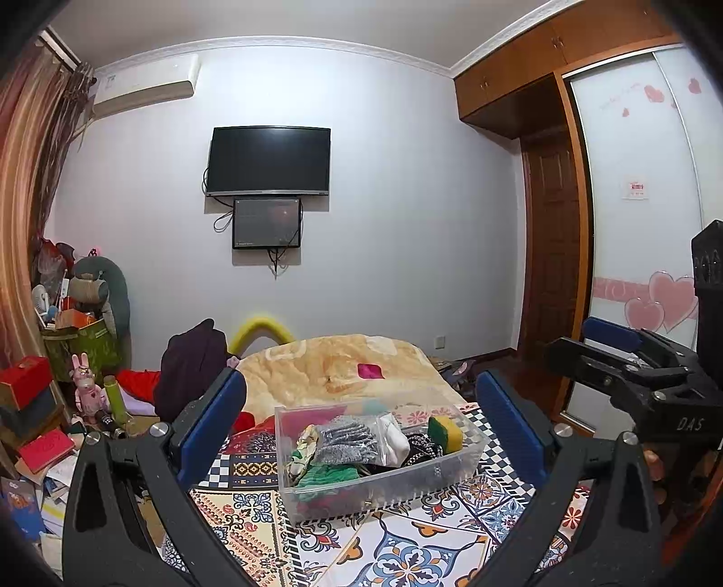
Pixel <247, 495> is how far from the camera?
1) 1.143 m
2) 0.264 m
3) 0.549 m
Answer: 2) 0.264 m
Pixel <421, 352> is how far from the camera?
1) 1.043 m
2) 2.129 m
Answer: 1) 1.043 m
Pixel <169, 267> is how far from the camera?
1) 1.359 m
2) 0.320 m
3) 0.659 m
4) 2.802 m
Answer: 1) 1.359 m
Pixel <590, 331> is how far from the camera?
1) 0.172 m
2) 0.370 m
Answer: 1) 0.172 m
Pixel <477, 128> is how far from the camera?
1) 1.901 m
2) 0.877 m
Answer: 1) 1.901 m
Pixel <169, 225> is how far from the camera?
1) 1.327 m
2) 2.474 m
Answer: 1) 1.327 m
